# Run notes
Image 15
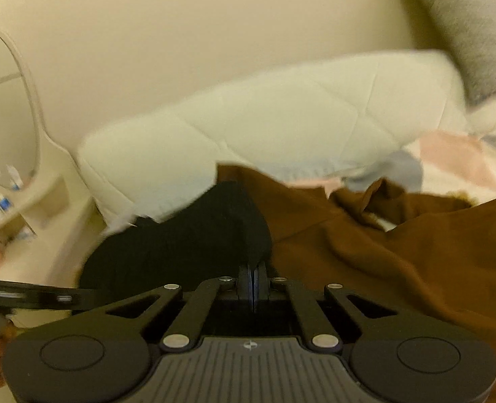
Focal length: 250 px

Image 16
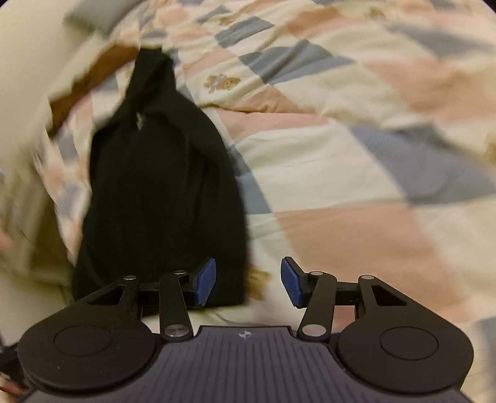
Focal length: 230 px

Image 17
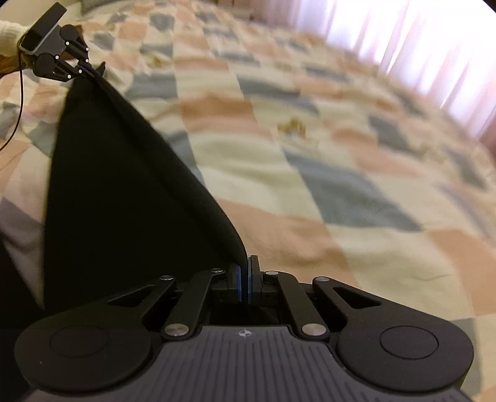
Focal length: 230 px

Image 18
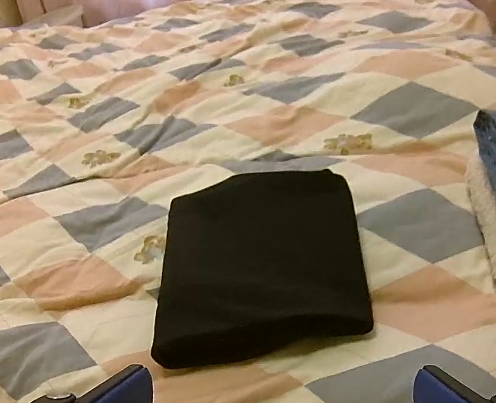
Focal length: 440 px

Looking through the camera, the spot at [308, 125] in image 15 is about 36.2 cm away.
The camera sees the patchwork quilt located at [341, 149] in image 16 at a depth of 24.5 cm.
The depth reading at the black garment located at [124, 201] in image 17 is 20.0 cm.
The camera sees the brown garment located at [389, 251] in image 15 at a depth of 17.3 cm.
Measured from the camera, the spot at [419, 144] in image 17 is 43.3 cm away.
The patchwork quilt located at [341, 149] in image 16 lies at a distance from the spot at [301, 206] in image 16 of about 8.4 cm.
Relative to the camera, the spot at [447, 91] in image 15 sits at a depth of 33.9 cm.
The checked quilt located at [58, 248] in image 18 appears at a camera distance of 65.7 cm.
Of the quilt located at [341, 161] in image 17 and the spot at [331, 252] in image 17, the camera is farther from the quilt located at [341, 161] in image 17.
